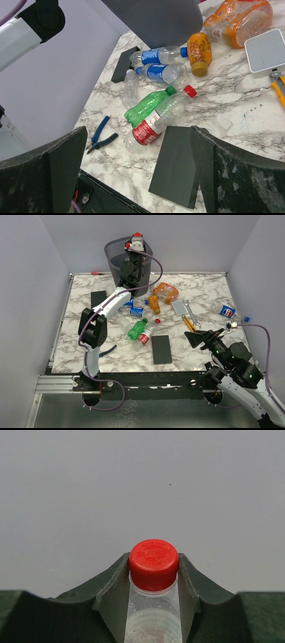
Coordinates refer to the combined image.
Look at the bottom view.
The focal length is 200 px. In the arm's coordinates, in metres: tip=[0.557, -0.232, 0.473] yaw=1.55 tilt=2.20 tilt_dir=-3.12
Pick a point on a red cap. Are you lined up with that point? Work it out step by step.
Red cap: at (153, 563)
Going straight down, the gripper lands at: (154, 558)
Error right in the picture ≈ -0.001 m
Error up in the picture ≈ -0.018 m
Picture right, in the arm's axes = (cos(yaw), sin(yaw)) = (cos(1.55), sin(1.55)) = (0.021, 1.000)
Picture up, in the arm's axes = (-sin(yaw), cos(yaw)) = (-1.000, 0.021)
Move = error right * picture right + error up * picture up = -0.001 * (0.021, 1.000) + (-0.018) * (-1.000, 0.021) = (0.018, -0.001) m
Target = tip + move = (0.557, -0.232) + (0.018, -0.001) = (0.575, -0.233) m
Distance to move = sqrt(0.018^2 + (-0.001)^2) = 0.018 m
Lined up (within 0.02 m)? 0.018 < 0.02, so yes
